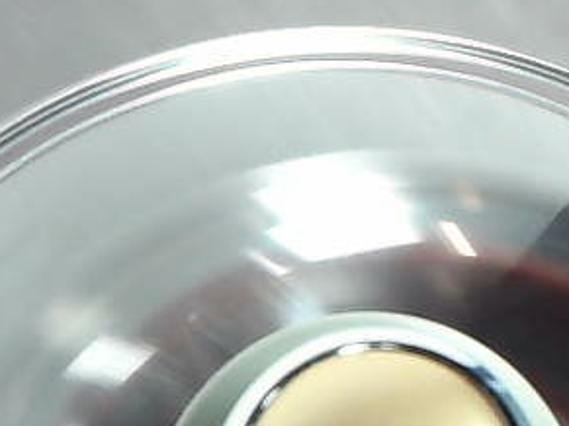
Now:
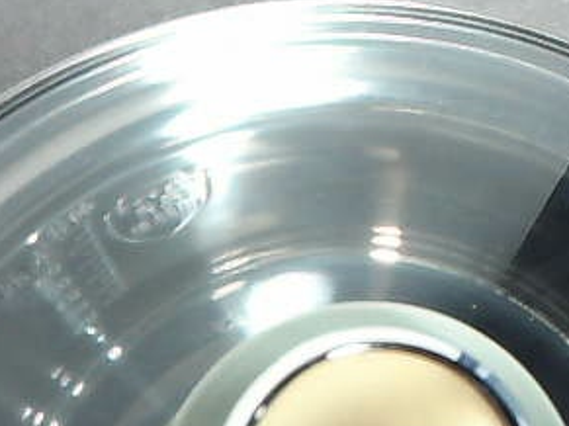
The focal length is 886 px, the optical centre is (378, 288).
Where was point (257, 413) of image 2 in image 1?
moved
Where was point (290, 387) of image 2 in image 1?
moved
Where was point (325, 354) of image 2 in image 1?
moved
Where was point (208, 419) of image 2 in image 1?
moved
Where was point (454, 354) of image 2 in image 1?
moved
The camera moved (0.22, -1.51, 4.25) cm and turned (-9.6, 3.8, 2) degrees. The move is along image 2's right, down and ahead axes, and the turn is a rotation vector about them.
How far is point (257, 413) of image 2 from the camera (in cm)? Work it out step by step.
In image 1: it moved, so can't triangulate
Depth by eye ≈ 11.8 cm
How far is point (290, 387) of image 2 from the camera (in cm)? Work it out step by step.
In image 1: it moved, so can't triangulate
Depth by eye ≈ 11.7 cm
